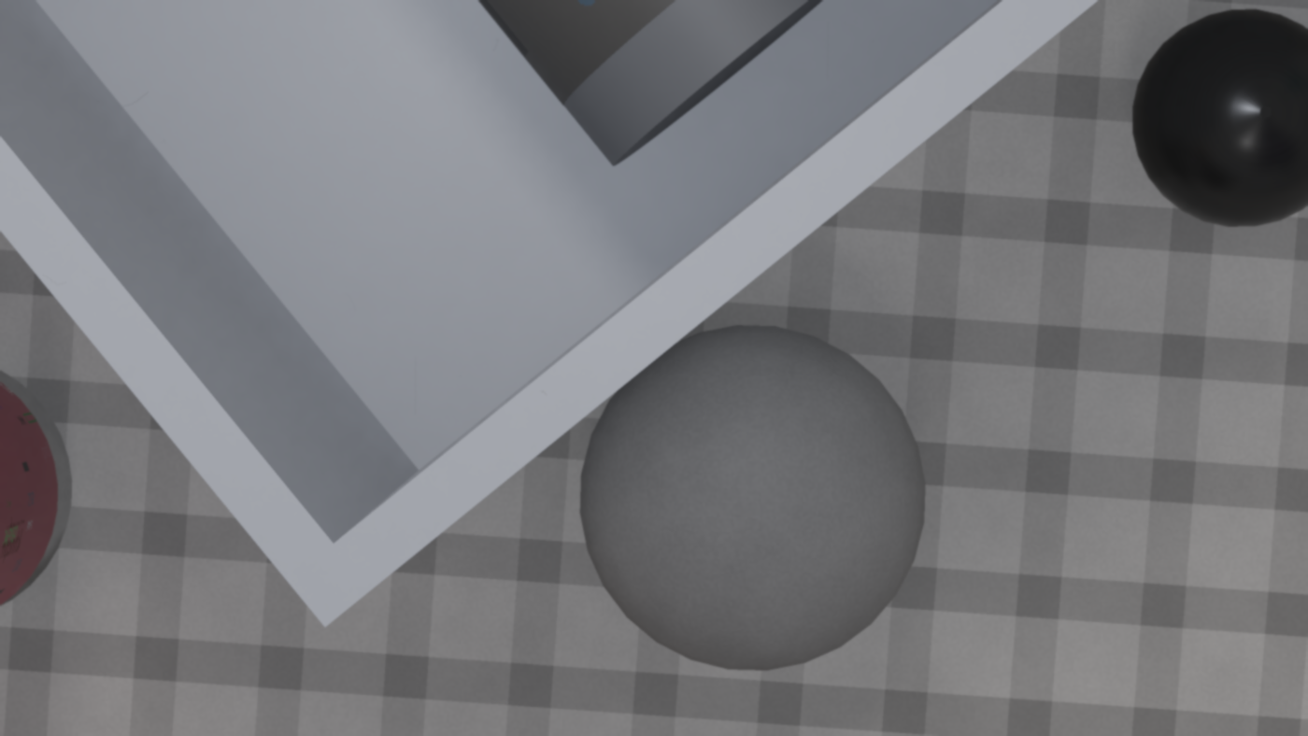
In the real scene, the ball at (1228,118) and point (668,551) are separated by 135 millimetres, point to point.
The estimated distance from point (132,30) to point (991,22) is 228 millimetres.
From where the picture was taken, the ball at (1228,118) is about 555 millimetres away.
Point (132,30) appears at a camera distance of 592 millimetres.
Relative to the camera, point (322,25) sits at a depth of 592 millimetres.
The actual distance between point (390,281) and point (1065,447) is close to 142 millimetres.
